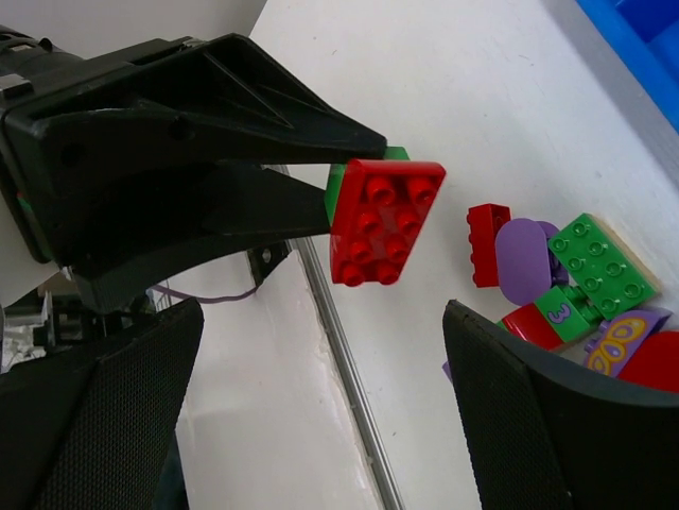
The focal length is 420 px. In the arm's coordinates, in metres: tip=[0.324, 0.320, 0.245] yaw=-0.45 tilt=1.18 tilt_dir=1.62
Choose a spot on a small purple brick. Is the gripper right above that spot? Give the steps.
Small purple brick: pixel (524, 262)
Where the gripper would land: (545, 298)
Gap right in the image: about -0.020 m
Gap up in the image: about 0.025 m
Image right, in the arm's axes = (cos(yaw), sin(yaw)) = (cos(-0.45), sin(-0.45)) = (0.900, -0.435)
Image up, in the arm's axes = (-sin(yaw), cos(yaw)) = (0.435, 0.900)
Move = gap right * image right + gap up * image up = -0.020 * (0.900, -0.435) + 0.025 * (0.435, 0.900) = (-0.007, 0.031) m
New position = tip + move = (0.324, 0.320) + (-0.007, 0.031) = (0.317, 0.351) m
Length of the move = sqrt((-0.007)^2 + 0.031^2) = 0.032 m
Lined up (within 0.02 m)? 0.032 >= 0.02, so no
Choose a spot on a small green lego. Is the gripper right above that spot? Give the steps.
Small green lego: pixel (562, 305)
Where the gripper would land: (545, 298)
Gap right in the image: about 0.011 m
Gap up in the image: about -0.004 m
Image right, in the arm's axes = (cos(yaw), sin(yaw)) = (cos(-0.45), sin(-0.45)) = (0.900, -0.435)
Image up, in the arm's axes = (-sin(yaw), cos(yaw)) = (0.435, 0.900)
Move = gap right * image right + gap up * image up = 0.011 * (0.900, -0.435) + (-0.004) * (0.435, 0.900) = (0.008, -0.008) m
New position = tip + move = (0.324, 0.320) + (0.008, -0.008) = (0.332, 0.312) m
Length of the move = sqrt(0.008^2 + (-0.008)^2) = 0.011 m
Lined up (within 0.02 m)? 0.011 < 0.02, so yes
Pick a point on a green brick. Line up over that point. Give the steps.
Green brick: pixel (595, 259)
Where the gripper would land: (545, 298)
Gap right in the image: about 0.025 m
Gap up in the image: about 0.026 m
Image right, in the arm's axes = (cos(yaw), sin(yaw)) = (cos(-0.45), sin(-0.45)) = (0.900, -0.435)
Image up, in the arm's axes = (-sin(yaw), cos(yaw)) = (0.435, 0.900)
Move = gap right * image right + gap up * image up = 0.025 * (0.900, -0.435) + 0.026 * (0.435, 0.900) = (0.034, 0.013) m
New position = tip + move = (0.324, 0.320) + (0.034, 0.013) = (0.358, 0.333) m
Length of the move = sqrt(0.034^2 + 0.013^2) = 0.036 m
Already lined up (within 0.02 m)? 0.036 >= 0.02, so no
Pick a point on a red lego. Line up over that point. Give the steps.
Red lego: pixel (385, 201)
Where the gripper would land: (545, 298)
Gap right in the image: about 0.018 m, ignoring height (the point only appears left of the landing spot because of the viewpoint)
Gap up in the image: about 0.038 m
Image right, in the arm's axes = (cos(yaw), sin(yaw)) = (cos(-0.45), sin(-0.45)) = (0.900, -0.435)
Image up, in the arm's axes = (-sin(yaw), cos(yaw)) = (0.435, 0.900)
Move = gap right * image right + gap up * image up = 0.018 * (0.900, -0.435) + 0.038 * (0.435, 0.900) = (0.033, 0.026) m
New position = tip + move = (0.324, 0.320) + (0.033, 0.026) = (0.357, 0.346) m
Length of the move = sqrt(0.033^2 + 0.026^2) = 0.042 m
Already lined up (within 0.02 m)? 0.042 >= 0.02, so no
